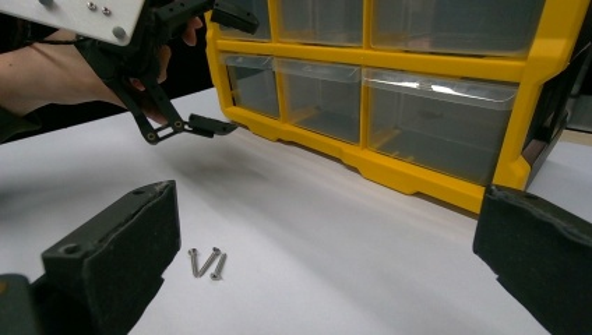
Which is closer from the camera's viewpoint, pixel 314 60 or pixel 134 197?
pixel 134 197

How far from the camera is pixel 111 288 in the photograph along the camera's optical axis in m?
0.06

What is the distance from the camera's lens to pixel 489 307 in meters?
0.17

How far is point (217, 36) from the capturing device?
41.6cm

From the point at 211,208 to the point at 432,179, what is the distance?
0.647 feet

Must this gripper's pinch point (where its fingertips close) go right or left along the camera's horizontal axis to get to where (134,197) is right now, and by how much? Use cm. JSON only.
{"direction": "left", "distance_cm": 5.0}

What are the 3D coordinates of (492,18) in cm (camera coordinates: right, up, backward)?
(12.2, 9.3, -18.7)

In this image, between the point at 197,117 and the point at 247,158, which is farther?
the point at 247,158

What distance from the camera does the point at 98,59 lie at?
22.1 centimetres

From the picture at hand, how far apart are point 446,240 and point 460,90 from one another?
0.11 meters

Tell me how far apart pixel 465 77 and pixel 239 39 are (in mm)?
282

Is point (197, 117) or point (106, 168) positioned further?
point (106, 168)

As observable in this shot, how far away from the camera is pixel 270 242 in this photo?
0.24 meters

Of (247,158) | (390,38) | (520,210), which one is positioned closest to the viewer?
(520,210)

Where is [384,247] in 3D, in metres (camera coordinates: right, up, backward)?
(0.065, -0.059, -0.221)

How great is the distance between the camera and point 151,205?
0.246 feet

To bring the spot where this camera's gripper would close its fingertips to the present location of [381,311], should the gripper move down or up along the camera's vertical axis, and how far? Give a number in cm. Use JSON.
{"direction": "down", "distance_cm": 7.9}

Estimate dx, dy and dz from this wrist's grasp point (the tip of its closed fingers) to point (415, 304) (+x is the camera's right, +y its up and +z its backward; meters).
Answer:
(0.062, -0.075, -0.067)

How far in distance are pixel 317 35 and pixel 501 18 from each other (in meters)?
0.16

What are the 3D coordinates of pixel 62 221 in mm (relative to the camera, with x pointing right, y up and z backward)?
(-223, -51, -287)

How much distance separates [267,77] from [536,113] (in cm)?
27.3

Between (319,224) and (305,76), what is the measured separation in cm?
15.3

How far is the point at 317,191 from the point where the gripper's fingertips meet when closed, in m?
0.18

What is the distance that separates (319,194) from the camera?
28.8cm

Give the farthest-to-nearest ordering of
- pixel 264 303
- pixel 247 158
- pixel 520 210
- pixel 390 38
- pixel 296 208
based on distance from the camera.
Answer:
pixel 247 158 → pixel 296 208 → pixel 390 38 → pixel 264 303 → pixel 520 210

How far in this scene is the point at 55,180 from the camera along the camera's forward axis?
36.1cm

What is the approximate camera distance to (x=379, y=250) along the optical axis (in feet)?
0.72
